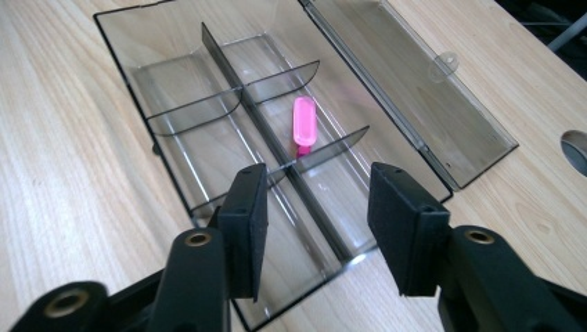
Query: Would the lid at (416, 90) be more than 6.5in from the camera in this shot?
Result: Yes.
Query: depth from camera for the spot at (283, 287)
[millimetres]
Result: 165mm.
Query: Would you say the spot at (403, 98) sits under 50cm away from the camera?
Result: Yes.
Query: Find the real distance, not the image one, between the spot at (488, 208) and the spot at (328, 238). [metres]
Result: 0.124m.
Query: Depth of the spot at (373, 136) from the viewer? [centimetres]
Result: 20.4cm.
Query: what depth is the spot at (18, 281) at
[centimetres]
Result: 14.5cm.
